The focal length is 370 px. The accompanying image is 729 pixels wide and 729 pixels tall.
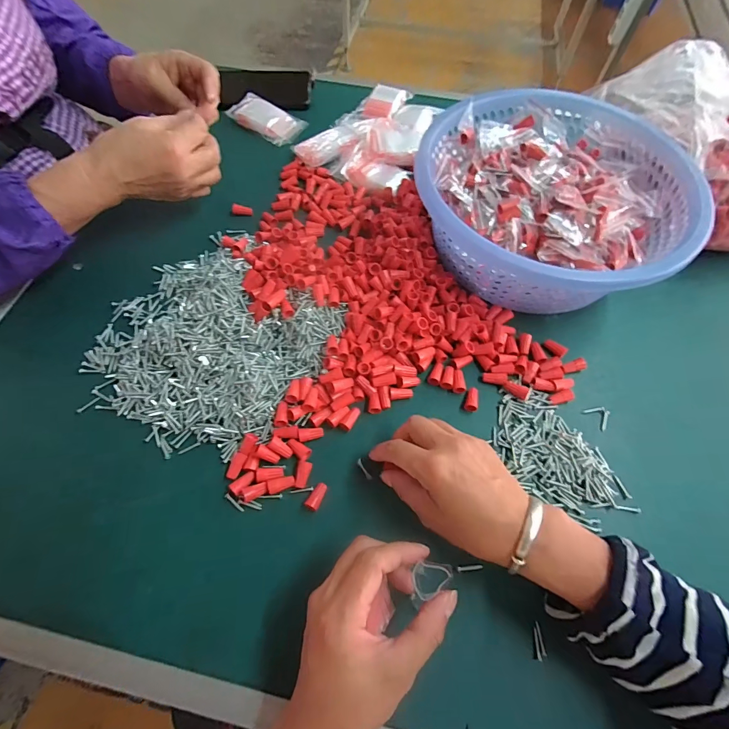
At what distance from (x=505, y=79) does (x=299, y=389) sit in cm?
218.6

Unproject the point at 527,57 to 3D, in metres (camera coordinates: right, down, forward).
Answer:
(0.837, -1.573, 1.884)

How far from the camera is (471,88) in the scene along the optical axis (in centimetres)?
188.0

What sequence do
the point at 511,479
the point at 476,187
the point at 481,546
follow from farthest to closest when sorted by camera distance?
1. the point at 476,187
2. the point at 511,479
3. the point at 481,546

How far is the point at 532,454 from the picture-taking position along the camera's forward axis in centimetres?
33.3

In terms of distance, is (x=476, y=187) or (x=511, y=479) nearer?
(x=511, y=479)

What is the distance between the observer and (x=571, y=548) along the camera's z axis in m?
0.235

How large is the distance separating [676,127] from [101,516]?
68.8cm

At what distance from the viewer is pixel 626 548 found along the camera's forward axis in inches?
9.45

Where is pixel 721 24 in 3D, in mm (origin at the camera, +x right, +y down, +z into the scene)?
(752, -716, 775)

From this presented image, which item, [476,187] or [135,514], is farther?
[476,187]

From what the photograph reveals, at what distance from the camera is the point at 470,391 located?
355mm

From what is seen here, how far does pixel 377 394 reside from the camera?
35.3 centimetres

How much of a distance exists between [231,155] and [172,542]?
1.703 ft

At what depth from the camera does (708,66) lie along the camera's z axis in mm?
378

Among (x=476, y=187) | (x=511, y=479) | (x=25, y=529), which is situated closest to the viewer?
(x=511, y=479)

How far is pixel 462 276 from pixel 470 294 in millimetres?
24

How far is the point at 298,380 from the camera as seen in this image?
35.0 cm

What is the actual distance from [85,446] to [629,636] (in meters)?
0.432

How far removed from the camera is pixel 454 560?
29.4 centimetres

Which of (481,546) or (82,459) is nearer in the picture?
(481,546)

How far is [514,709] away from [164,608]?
10.42 inches

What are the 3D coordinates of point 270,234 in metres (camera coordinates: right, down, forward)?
(-0.110, -0.152, 0.430)
